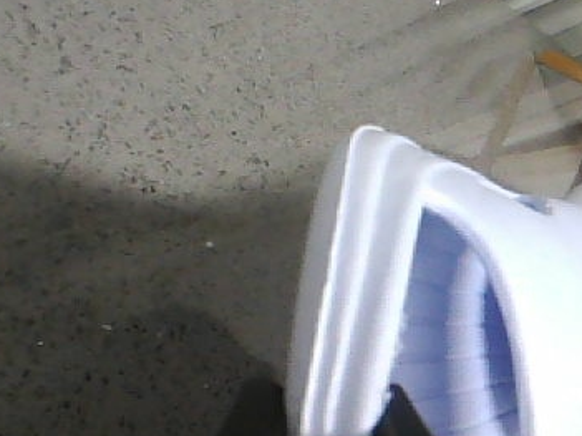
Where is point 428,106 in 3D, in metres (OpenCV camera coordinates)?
(0.101, -0.081, 0.593)

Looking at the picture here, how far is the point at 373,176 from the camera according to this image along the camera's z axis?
0.402 ft

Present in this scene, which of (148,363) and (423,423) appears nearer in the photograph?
(423,423)

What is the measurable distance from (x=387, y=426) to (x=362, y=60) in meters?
0.438

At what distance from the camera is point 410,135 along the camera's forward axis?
21.45 inches

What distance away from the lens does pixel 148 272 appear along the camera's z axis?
0.957ft

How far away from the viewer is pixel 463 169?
148 mm

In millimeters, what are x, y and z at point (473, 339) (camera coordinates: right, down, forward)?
(37, 25, 166)

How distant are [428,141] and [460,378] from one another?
41.9 centimetres

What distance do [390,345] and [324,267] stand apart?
0.046 feet

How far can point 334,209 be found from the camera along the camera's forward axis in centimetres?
11.8

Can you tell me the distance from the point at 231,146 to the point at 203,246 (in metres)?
0.058

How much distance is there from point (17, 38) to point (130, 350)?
0.109m

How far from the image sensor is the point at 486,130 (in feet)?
2.297

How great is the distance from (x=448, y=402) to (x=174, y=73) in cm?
21.7

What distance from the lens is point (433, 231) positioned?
0.510 ft

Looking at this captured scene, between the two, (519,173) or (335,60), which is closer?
(335,60)

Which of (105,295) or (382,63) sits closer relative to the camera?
(105,295)

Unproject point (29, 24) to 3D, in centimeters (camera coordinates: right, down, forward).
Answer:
(-8.8, -6.5, 28.0)

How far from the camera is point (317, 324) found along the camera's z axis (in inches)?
4.17

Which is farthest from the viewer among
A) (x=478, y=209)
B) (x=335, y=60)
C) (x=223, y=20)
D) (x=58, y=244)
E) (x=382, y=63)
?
(x=382, y=63)

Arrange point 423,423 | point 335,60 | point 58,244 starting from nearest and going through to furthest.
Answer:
point 423,423 → point 58,244 → point 335,60

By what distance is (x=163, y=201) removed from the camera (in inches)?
12.23
